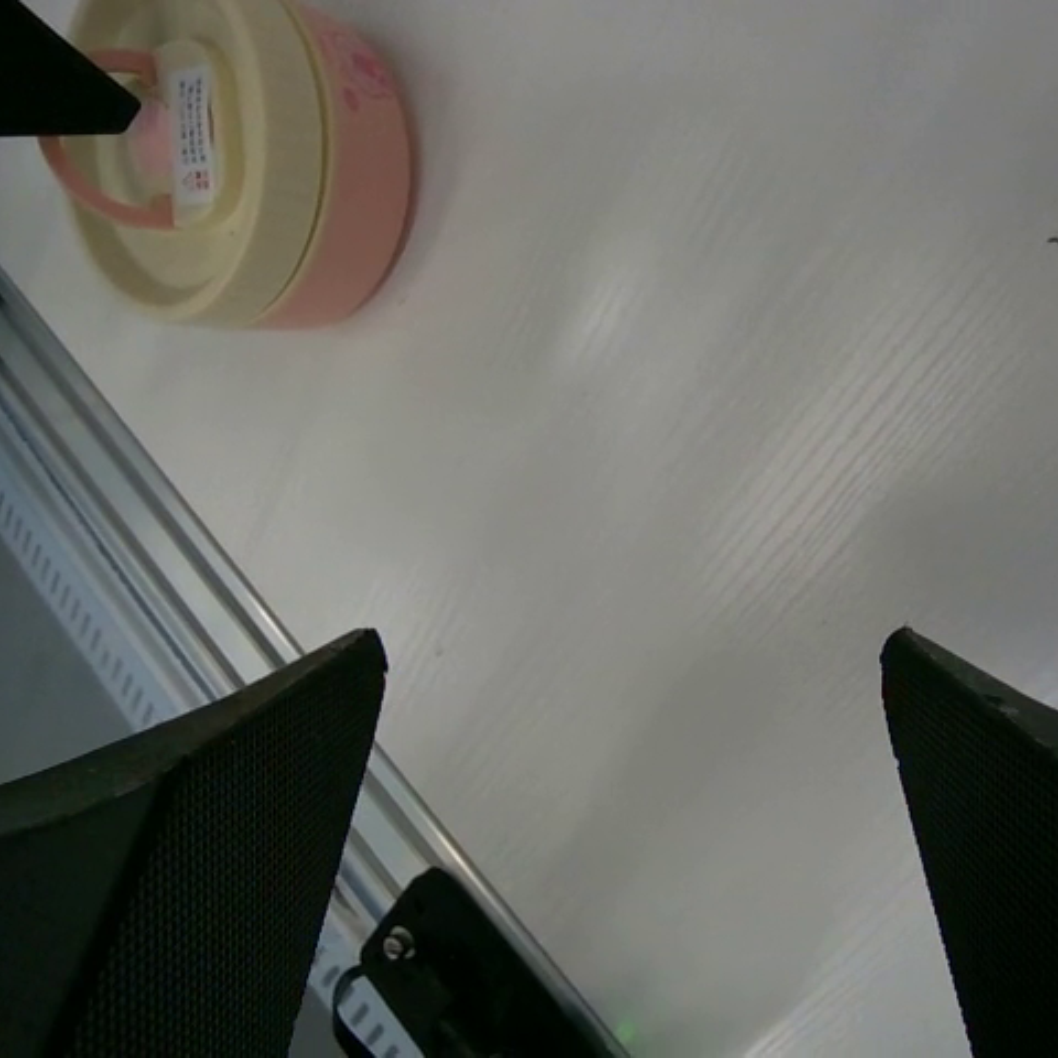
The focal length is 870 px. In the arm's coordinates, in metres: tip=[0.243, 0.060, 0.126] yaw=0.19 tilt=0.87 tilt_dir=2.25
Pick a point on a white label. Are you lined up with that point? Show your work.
White label: at (190, 87)
Going straight down, the gripper lands at: (826, 563)
Error right in the picture ≈ -0.189 m
Error up in the picture ≈ 0.142 m
Picture right, in the arm's axes = (cos(yaw), sin(yaw)) = (cos(0.19), sin(0.19)) = (0.982, 0.189)
Picture up, in the arm's axes = (-sin(yaw), cos(yaw)) = (-0.189, 0.982)
Move = error right * picture right + error up * picture up = -0.189 * (0.982, 0.189) + 0.142 * (-0.189, 0.982) = (-0.212, 0.104) m
New position = tip + move = (0.243, 0.060) + (-0.212, 0.104) = (0.031, 0.164) m
Distance to move = sqrt((-0.212)^2 + 0.104^2) = 0.236 m
Lined up (within 0.02 m)? 0.236 >= 0.02, so no
